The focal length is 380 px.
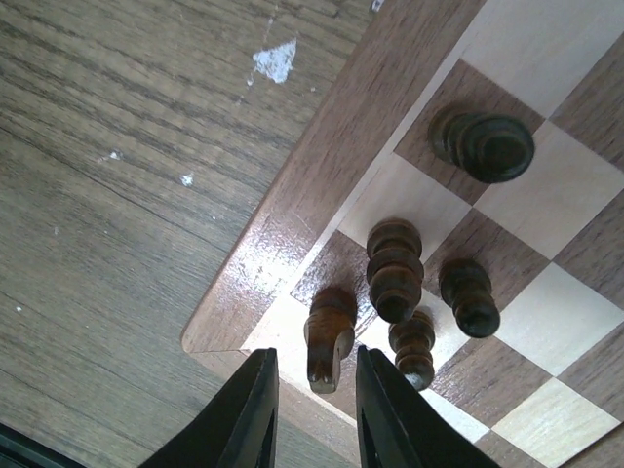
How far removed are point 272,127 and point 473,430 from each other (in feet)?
0.45

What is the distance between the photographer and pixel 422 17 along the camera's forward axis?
0.338ft

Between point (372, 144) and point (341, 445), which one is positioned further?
point (341, 445)

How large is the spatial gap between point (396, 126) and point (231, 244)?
0.284ft

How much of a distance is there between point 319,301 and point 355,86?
0.231ft

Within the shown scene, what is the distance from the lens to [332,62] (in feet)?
0.44

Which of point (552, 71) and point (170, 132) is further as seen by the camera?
point (170, 132)

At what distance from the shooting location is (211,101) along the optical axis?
5.75 inches

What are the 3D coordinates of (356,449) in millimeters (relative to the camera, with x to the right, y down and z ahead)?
(19, 89, 155)

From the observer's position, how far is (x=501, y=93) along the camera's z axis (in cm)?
10.5

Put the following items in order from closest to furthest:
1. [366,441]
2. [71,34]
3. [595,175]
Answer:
[366,441] < [595,175] < [71,34]

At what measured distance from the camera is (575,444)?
0.14m

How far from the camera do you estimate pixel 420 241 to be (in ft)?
0.38

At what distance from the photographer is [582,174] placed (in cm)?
10.7

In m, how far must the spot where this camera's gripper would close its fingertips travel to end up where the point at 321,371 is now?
0.006

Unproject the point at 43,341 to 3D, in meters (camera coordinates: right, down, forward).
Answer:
(-0.144, 0.058, 0.203)

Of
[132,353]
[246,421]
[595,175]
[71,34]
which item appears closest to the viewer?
[246,421]

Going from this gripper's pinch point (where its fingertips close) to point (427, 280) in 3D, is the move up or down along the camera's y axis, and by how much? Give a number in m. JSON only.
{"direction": "up", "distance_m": 0.019}

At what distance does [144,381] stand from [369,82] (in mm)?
183

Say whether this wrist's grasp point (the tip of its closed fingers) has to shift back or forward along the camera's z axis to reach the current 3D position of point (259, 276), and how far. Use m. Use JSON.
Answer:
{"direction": "forward", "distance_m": 0.043}

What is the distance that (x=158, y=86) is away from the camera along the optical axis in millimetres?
148

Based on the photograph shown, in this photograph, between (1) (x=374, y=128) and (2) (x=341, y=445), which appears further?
(2) (x=341, y=445)

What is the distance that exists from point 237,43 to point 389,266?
100 mm

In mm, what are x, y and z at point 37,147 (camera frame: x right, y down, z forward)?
(-120, -38, 166)

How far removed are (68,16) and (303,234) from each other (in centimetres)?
12.5

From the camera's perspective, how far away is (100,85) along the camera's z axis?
0.15 meters

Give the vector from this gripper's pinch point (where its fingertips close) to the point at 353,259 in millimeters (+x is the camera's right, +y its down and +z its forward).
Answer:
(13, -26, 34)
